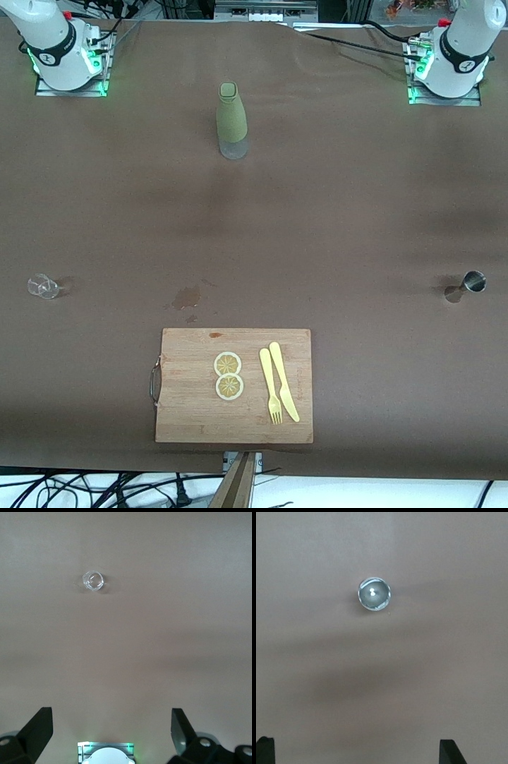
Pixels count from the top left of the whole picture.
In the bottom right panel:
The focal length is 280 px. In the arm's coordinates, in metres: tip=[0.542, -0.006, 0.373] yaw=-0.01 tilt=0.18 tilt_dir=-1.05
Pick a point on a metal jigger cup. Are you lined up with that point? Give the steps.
Metal jigger cup: pixel (374, 594)
Going straight down, the gripper lands at: (352, 623)
Offset right in the picture ~ 0.037 m
Offset up in the picture ~ 0.059 m
Picture right, in the arm's axes = (cos(yaw), sin(yaw)) = (cos(-0.01), sin(-0.01)) = (1.000, -0.010)
Picture up, in the arm's axes = (-sin(yaw), cos(yaw)) = (0.010, 1.000)
Move = offset right * picture right + offset up * picture up = 0.037 * (1.000, -0.010) + 0.059 * (0.010, 1.000) = (0.038, 0.059) m
Goal = tip + move = (0.542, -0.006) + (0.038, 0.059) = (0.580, 0.053) m
Distance to move = sqrt(0.038**2 + 0.059**2) = 0.070 m
Lined up (within 0.02 m)? 0.070 >= 0.02, so no
